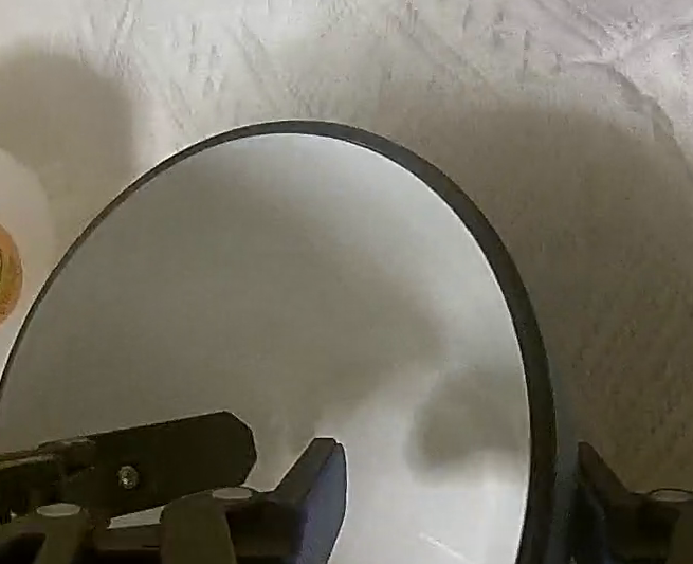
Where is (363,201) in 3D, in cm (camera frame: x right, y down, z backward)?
(0.3, -1.4, -14.0)

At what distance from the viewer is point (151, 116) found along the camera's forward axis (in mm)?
289

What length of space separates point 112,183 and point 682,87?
0.688 ft

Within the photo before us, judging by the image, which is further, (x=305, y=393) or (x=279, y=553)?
(x=305, y=393)

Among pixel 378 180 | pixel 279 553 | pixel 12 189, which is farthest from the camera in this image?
pixel 12 189

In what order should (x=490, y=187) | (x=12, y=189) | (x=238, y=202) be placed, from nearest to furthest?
1. (x=238, y=202)
2. (x=490, y=187)
3. (x=12, y=189)

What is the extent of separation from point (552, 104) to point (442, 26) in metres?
0.050

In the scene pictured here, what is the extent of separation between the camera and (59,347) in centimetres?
16.4

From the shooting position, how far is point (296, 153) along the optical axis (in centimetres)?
14.0

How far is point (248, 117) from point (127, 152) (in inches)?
2.40

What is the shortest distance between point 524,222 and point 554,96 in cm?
3.7

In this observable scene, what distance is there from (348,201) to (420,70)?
0.103 metres

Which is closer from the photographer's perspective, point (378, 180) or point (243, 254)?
point (378, 180)

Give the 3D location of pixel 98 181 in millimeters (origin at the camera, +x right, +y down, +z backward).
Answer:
(-99, -39, -300)

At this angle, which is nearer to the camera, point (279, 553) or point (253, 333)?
point (279, 553)

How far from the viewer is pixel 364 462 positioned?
0.172m

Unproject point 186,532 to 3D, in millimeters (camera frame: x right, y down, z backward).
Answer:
(-18, 28, -84)

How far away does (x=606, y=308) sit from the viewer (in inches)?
6.85

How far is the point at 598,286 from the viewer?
0.580ft

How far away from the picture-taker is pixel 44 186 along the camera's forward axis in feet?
1.041

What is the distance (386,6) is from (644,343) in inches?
5.51

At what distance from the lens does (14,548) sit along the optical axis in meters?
0.078

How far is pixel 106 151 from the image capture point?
300 millimetres
